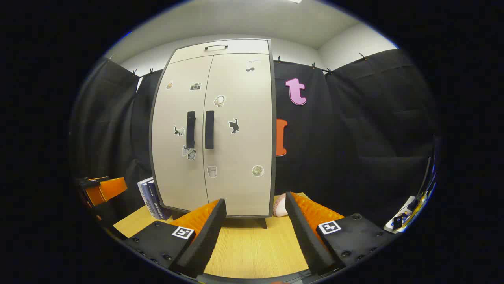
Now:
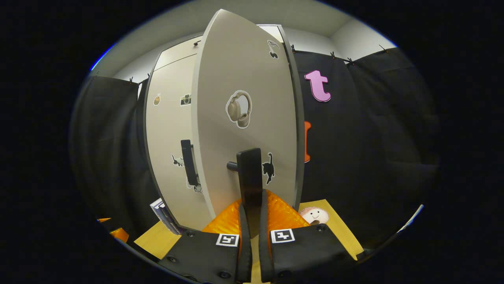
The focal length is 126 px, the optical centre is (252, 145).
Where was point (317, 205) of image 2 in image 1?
hidden
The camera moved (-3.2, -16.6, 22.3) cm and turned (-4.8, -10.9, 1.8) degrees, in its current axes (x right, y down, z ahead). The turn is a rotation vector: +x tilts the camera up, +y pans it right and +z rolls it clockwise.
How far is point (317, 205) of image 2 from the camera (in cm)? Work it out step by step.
Same point in image 1: hidden, so can't triangulate
Depth by eye: about 47.4 cm
